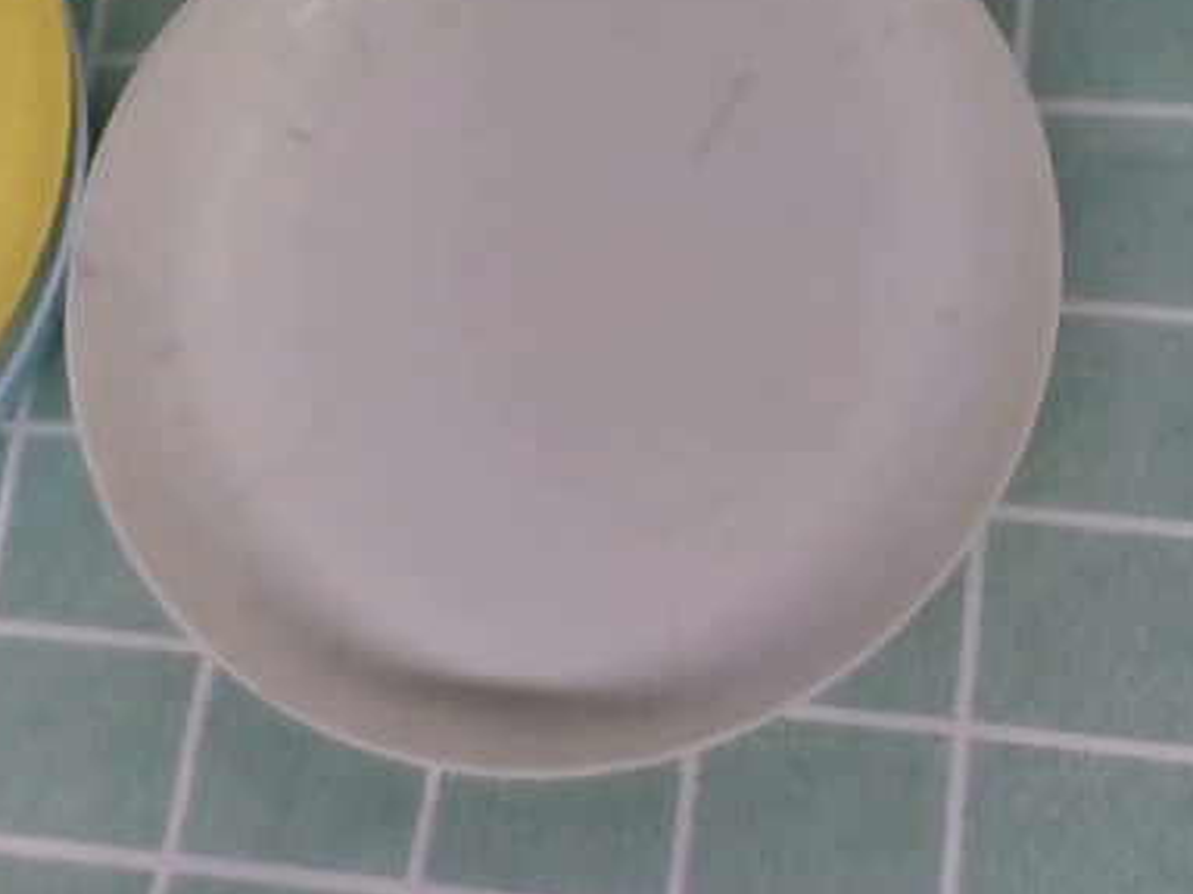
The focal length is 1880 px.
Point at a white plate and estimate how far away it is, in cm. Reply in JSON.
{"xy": [568, 275], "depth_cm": 38.0}
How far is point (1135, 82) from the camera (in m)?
0.376
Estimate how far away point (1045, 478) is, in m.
0.359
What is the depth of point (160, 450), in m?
0.374
